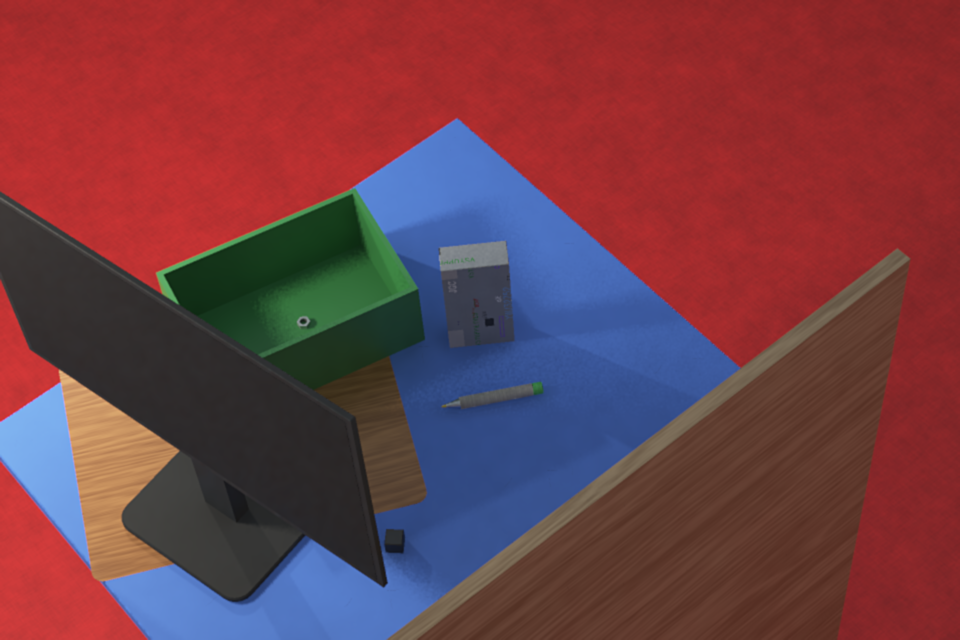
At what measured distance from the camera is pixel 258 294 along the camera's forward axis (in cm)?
289.1

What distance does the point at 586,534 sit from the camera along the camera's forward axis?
2.177 meters

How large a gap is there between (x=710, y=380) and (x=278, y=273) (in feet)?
2.059

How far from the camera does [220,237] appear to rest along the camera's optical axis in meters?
3.983

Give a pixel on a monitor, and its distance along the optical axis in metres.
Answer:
[197,413], 2.435 metres

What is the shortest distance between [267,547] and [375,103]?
168.6 cm

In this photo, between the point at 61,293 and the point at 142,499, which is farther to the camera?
the point at 142,499

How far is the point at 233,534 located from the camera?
2.659 m

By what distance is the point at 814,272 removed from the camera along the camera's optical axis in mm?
3855

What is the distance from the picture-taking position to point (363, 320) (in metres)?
2.730

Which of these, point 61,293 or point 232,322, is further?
point 232,322

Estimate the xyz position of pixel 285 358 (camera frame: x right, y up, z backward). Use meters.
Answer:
(-0.258, -0.051, -2.710)

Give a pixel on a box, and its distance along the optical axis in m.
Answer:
[477, 293], 2.725 m

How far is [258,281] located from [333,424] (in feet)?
2.419

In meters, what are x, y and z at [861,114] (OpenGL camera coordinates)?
(0.760, 0.410, -4.073)

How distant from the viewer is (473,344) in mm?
2821

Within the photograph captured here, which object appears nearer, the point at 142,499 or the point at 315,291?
the point at 142,499

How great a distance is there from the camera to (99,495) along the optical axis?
271.7 cm

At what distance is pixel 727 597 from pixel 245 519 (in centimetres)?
63.3
